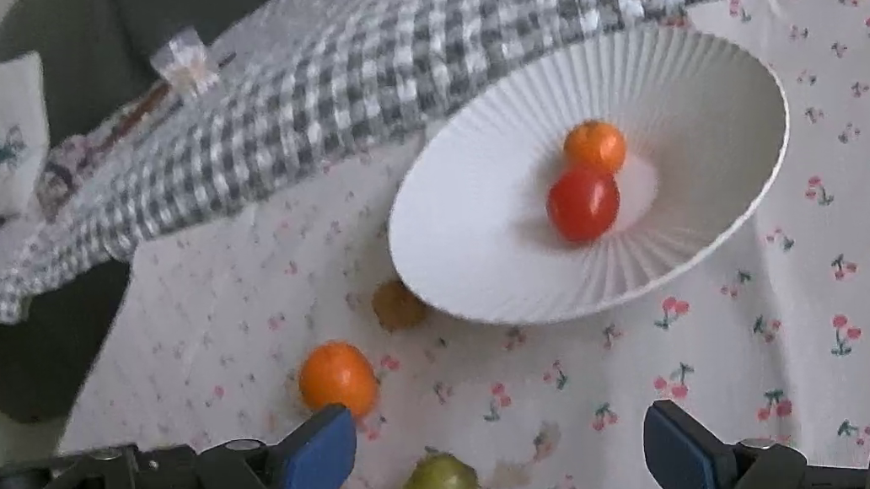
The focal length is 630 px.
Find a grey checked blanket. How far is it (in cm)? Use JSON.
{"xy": [399, 31], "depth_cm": 50.3}
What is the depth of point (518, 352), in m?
0.294
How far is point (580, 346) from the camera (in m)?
0.279
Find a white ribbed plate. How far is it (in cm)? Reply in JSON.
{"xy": [699, 111], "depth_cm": 31.4}
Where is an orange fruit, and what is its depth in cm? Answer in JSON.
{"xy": [338, 373], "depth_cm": 29.8}
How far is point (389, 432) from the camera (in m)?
0.300
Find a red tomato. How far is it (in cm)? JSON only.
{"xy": [582, 202], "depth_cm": 29.7}
